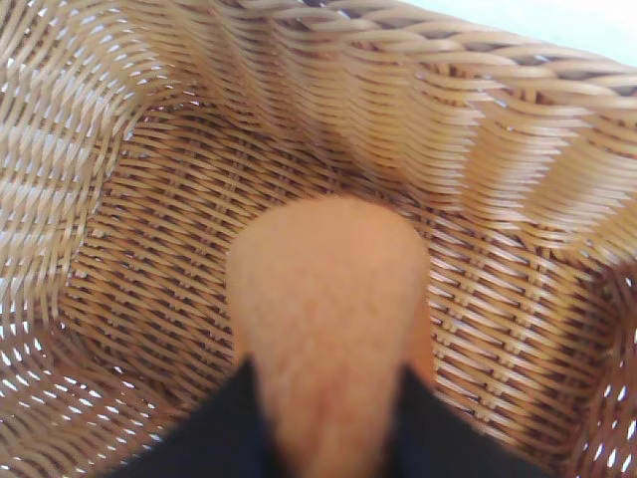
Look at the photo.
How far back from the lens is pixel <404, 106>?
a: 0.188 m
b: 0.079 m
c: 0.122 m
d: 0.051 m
a
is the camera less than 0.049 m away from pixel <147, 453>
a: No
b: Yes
a
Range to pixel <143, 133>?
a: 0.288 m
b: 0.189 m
a
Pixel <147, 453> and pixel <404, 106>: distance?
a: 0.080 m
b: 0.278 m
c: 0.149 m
c
